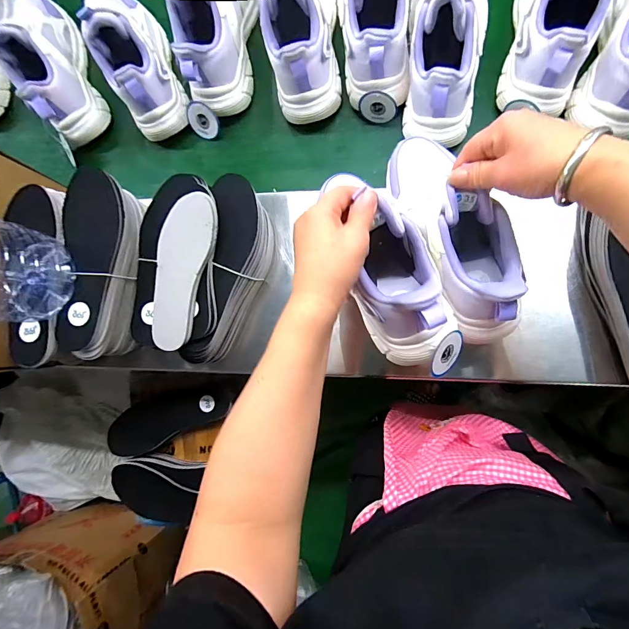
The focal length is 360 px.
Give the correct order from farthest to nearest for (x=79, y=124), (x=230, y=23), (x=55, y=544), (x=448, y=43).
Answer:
(x=55, y=544)
(x=79, y=124)
(x=230, y=23)
(x=448, y=43)

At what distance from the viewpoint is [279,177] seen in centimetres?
52.0

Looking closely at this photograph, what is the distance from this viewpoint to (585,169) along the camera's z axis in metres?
0.228

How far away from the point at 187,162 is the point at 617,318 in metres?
0.577

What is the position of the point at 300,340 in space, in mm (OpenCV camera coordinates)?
(-9, 20, 268)

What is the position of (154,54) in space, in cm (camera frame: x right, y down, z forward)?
(-20.3, -33.4, 50.2)

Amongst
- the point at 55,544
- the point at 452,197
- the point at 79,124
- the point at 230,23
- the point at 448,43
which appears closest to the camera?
the point at 452,197

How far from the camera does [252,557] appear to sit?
224 mm

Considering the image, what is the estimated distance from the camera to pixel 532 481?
0.337 m

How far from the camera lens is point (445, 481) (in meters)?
0.340

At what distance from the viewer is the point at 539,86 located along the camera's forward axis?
0.403 m

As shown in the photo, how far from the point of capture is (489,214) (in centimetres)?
31.7

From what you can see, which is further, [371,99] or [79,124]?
[79,124]

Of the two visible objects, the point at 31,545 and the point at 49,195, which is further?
the point at 31,545

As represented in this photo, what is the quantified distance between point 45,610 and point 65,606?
1.32 inches

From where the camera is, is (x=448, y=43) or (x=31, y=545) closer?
(x=448, y=43)

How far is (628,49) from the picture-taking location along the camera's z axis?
354 millimetres

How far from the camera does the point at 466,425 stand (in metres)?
0.439

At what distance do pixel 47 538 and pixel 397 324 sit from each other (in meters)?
1.227

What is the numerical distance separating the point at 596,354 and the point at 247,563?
43.9cm

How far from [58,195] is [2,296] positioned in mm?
134

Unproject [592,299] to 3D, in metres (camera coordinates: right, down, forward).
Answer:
(0.321, -0.017, 0.398)

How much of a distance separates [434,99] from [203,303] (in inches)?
13.32
